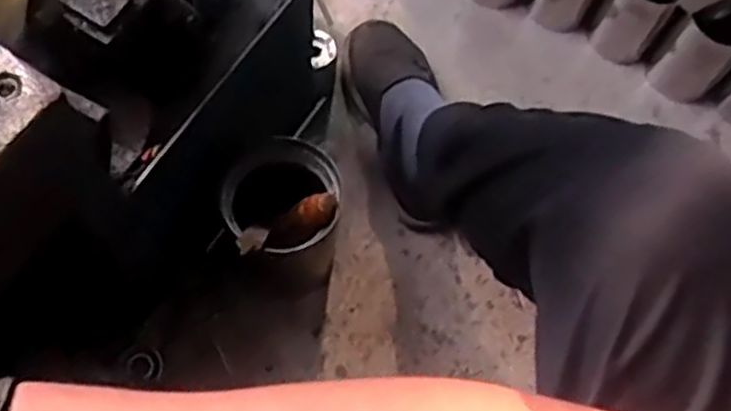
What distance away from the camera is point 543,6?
3.394 ft

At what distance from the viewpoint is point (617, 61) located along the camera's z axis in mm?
1072

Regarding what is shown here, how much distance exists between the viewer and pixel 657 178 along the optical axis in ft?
1.479

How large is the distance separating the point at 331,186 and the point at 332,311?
17.4 cm

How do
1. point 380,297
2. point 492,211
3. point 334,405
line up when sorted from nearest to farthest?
point 334,405
point 492,211
point 380,297

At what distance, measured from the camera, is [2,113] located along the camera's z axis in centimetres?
45.5

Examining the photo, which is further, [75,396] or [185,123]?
[185,123]

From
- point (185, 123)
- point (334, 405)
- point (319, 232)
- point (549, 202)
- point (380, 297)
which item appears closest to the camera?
point (334, 405)

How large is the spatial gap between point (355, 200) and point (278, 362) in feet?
0.695

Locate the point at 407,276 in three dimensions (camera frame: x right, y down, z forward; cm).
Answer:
(4.7, 8.1, 89.9)

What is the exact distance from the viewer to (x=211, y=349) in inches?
32.81

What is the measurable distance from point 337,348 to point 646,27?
1.820ft

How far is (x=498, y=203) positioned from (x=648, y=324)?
0.196 meters

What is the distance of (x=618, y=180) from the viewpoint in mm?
482

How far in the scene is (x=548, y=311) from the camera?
19.77 inches

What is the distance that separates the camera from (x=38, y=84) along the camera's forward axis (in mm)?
465

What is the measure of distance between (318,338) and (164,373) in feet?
0.553

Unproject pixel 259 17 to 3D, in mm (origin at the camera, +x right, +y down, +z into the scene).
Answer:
(-101, -179, 725)

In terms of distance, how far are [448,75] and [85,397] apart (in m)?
0.806

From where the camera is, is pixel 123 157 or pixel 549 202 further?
pixel 123 157

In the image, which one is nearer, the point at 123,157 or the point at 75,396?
the point at 75,396

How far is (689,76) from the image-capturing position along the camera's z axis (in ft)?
3.274

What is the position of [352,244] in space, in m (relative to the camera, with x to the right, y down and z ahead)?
(-0.016, 0.045, 0.912)
